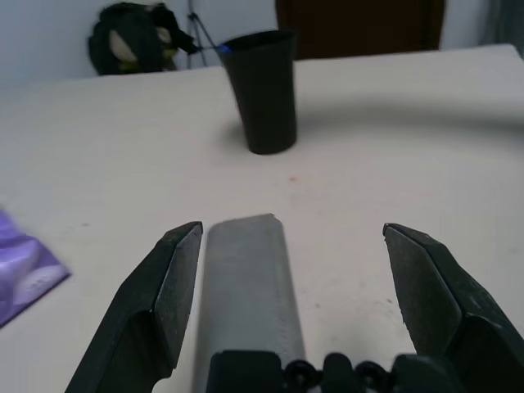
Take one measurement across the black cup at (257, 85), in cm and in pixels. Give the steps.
Physical size ≈ 13.0 cm
Opposite edges: (257, 34), (258, 153)
Size in pixels = √((258 - 257)² + (153 - 34)²) = 119 px
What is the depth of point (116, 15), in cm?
157.8
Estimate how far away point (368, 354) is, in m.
0.17
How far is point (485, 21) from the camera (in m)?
1.79
